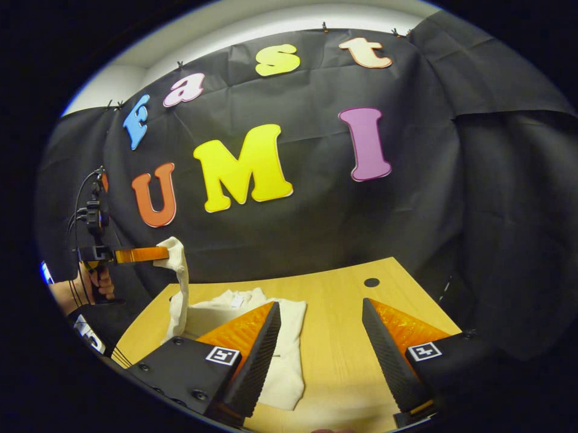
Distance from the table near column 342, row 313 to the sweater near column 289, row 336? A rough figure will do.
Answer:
about 0.17 m
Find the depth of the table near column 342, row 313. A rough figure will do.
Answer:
about 0.48 m
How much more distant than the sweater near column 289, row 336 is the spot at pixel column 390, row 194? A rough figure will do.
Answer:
about 0.24 m
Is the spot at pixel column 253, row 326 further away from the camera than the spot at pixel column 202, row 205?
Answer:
no
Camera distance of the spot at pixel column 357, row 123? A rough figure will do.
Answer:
about 0.60 m
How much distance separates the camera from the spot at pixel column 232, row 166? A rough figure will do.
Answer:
about 0.68 m
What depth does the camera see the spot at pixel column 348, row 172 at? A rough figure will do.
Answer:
about 0.65 m
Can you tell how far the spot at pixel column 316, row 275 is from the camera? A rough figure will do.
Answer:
about 0.72 m
